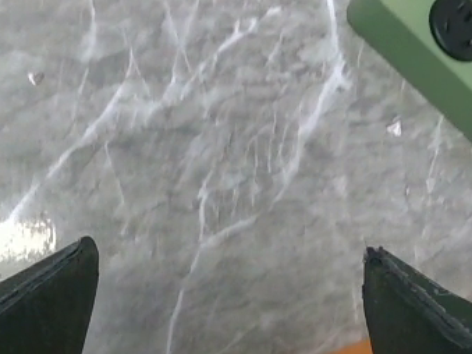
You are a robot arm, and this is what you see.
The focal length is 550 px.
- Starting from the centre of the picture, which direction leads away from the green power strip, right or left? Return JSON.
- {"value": "left"}
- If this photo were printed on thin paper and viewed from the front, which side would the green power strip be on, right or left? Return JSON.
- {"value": "right"}
